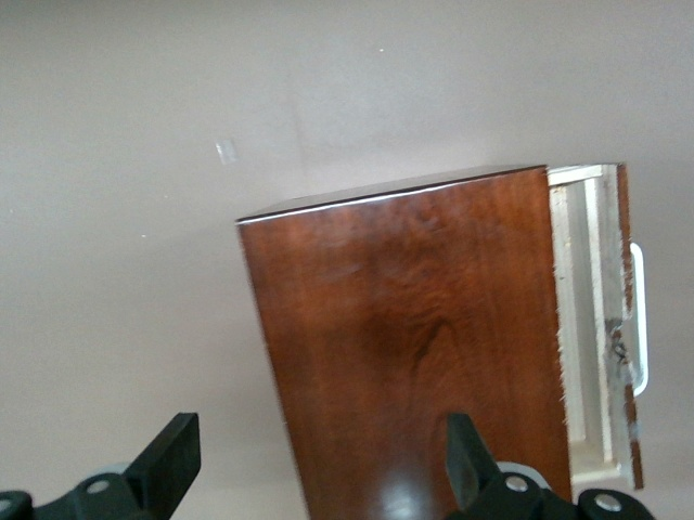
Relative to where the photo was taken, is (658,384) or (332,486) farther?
(658,384)

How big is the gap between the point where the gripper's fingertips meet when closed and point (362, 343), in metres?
0.207

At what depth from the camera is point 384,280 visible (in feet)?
1.169

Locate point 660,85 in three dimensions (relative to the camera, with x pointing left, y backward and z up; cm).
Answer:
(-37.7, -50.6, 21.8)

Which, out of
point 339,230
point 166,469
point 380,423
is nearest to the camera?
point 166,469

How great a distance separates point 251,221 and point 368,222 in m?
0.098

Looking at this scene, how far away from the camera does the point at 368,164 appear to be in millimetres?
537

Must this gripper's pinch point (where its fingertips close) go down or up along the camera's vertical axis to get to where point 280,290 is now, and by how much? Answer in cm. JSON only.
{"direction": "up", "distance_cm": 4.0}

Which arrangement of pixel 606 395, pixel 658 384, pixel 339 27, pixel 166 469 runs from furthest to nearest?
pixel 658 384 → pixel 339 27 → pixel 606 395 → pixel 166 469

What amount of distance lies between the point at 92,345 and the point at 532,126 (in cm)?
67.3

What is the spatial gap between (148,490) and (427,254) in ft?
0.896

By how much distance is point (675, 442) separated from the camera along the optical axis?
60.9 centimetres

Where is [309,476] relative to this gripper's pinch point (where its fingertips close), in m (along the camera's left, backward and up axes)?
(0.029, -0.239, -0.142)

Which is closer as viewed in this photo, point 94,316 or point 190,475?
point 190,475

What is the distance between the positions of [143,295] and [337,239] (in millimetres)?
371

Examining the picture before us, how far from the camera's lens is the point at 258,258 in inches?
14.03

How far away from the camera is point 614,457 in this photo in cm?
43.2

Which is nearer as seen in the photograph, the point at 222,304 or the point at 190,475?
the point at 190,475

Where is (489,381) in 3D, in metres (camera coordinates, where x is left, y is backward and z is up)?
(-0.124, -0.372, -0.104)

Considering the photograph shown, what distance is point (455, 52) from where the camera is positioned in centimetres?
50.5

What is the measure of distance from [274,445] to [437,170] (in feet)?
1.524

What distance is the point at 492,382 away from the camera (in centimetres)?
37.3

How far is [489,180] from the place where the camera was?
0.334 m

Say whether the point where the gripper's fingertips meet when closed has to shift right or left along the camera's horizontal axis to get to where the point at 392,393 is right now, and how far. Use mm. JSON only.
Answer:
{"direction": "right", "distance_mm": 48}

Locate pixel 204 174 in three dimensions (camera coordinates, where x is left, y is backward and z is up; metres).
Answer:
(0.190, -0.546, 0.117)

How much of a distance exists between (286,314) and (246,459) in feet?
1.269

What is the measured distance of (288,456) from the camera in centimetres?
63.6
